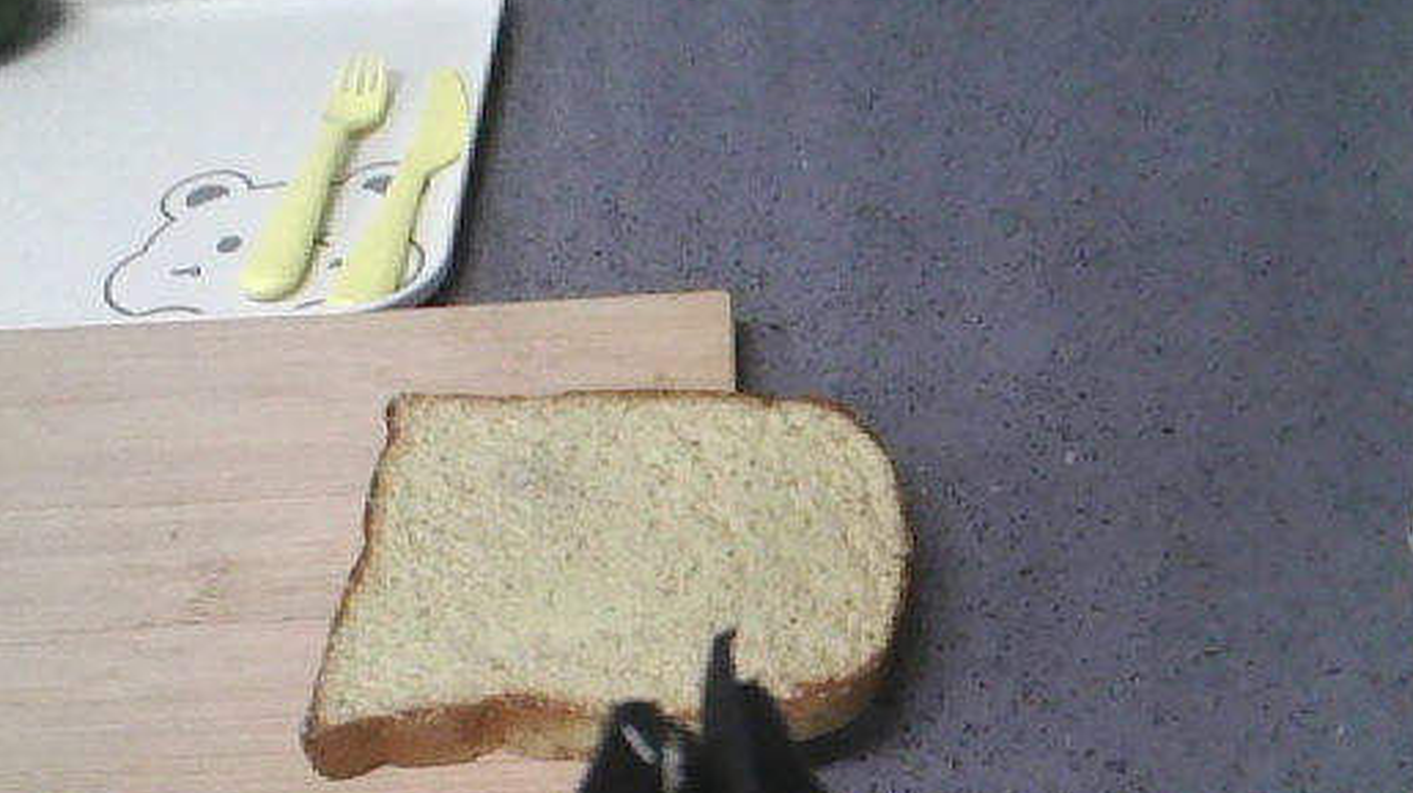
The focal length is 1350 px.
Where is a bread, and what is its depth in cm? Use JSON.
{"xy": [563, 544], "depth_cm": 34.3}
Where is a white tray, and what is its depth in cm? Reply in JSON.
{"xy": [89, 179], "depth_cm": 54.6}
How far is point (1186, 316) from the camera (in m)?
0.44
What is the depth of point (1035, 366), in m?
0.43
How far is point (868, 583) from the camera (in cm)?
32.6
